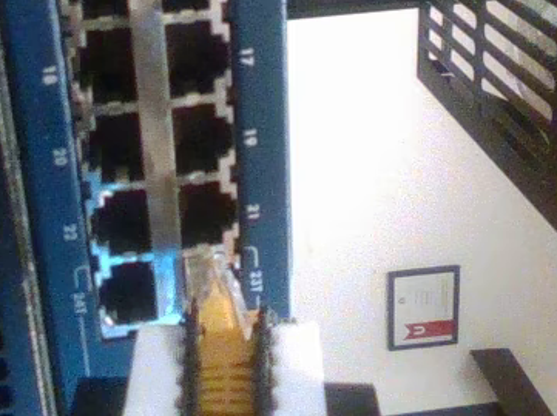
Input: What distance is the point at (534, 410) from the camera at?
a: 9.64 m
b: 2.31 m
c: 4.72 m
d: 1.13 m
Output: c
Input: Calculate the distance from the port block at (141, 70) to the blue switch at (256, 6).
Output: 0.02 m
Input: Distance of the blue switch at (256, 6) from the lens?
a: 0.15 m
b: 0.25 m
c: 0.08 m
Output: a
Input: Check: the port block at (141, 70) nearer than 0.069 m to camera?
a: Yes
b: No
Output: b
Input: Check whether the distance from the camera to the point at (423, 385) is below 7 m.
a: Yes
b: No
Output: a
